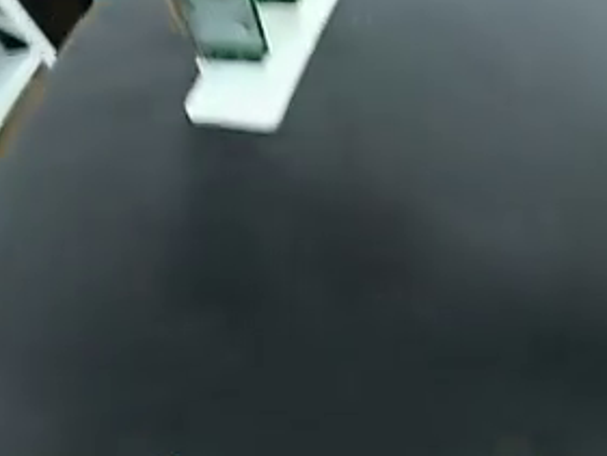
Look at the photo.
Is pixel x=471, y=176 more remote from the camera than pixel x=14, y=215?
(a) Yes
(b) No
b
Now find how far pixel x=106, y=137 is from pixel x=14, y=215.
(a) 0.213 metres
(b) 0.112 metres
(c) 0.407 metres
(d) 0.776 metres
b
What is the distance between pixel x=471, y=176 and pixel x=230, y=299, measured point to point?
(a) 0.368 metres
(b) 0.048 metres
(c) 0.095 metres
(d) 0.187 metres
d
Which sits closer to the camera, pixel x=230, y=299 or pixel x=18, y=18, in this frame?
(a) pixel x=18, y=18
(b) pixel x=230, y=299
b
